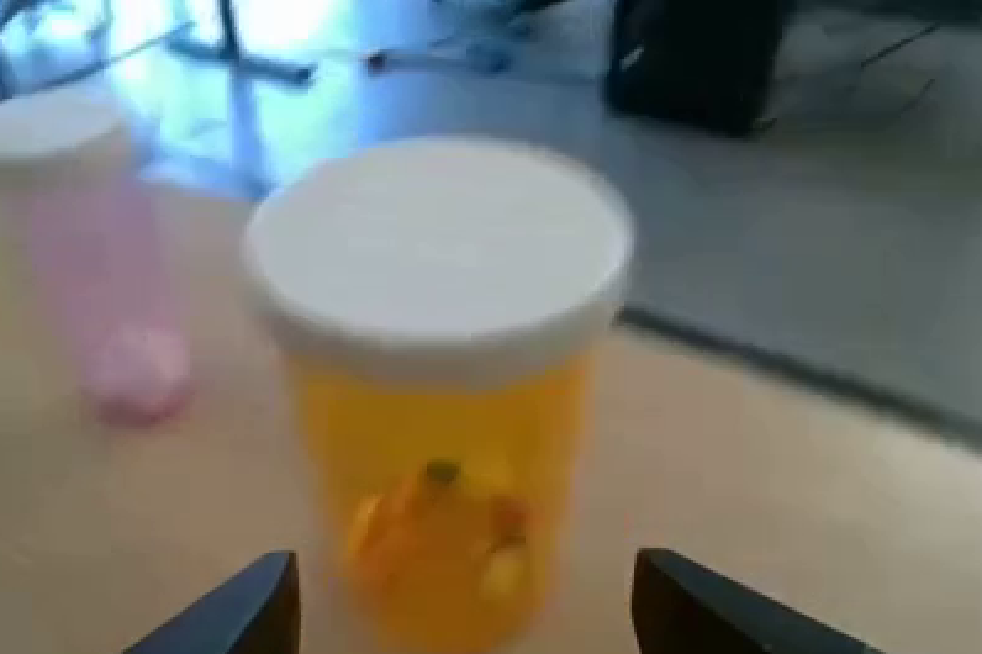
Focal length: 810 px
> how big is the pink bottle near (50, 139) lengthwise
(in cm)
6.4 centimetres
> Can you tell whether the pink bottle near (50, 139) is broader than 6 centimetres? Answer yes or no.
No
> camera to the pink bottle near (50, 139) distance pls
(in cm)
12.9 centimetres
